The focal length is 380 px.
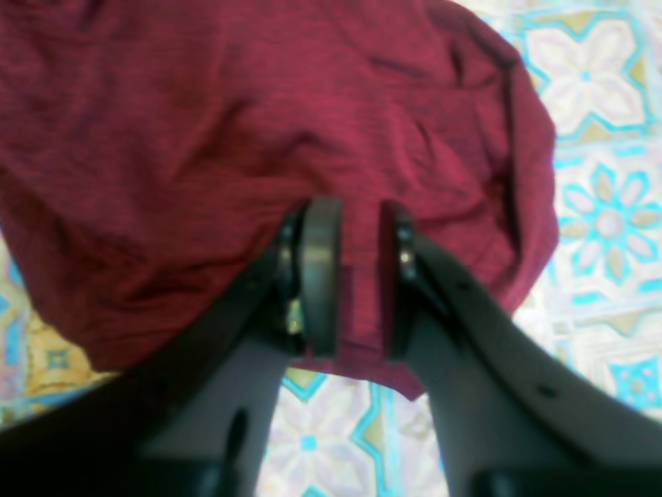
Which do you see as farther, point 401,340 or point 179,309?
point 179,309

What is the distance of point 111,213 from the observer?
0.637 ft

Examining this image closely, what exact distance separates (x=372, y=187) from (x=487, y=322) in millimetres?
128

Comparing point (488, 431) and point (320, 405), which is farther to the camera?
point (320, 405)

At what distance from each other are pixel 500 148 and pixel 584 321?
107mm

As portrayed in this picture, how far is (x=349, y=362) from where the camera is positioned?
0.19 meters

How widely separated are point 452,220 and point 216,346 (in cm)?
15.4

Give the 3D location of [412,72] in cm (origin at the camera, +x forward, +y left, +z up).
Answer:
(21.1, -4.7, 10.0)

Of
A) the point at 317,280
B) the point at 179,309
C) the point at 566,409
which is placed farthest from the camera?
the point at 179,309

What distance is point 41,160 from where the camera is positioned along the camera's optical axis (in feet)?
0.66

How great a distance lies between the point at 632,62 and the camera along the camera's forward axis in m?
0.22

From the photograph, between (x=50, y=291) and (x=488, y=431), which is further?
(x=50, y=291)

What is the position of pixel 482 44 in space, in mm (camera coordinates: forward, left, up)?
(214, -88, 119)

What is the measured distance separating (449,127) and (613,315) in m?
0.14

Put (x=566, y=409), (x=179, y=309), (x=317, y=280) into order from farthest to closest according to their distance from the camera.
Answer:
1. (x=179, y=309)
2. (x=317, y=280)
3. (x=566, y=409)

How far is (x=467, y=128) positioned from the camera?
0.683 ft

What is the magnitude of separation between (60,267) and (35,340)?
0.04 m

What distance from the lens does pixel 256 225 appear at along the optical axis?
183 mm

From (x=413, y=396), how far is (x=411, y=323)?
0.12m

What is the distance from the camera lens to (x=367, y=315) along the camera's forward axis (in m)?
0.20

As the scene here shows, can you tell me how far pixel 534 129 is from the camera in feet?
0.68

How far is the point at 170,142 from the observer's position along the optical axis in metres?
0.20

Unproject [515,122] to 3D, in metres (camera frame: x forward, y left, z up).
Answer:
(0.206, -0.104, 0.071)
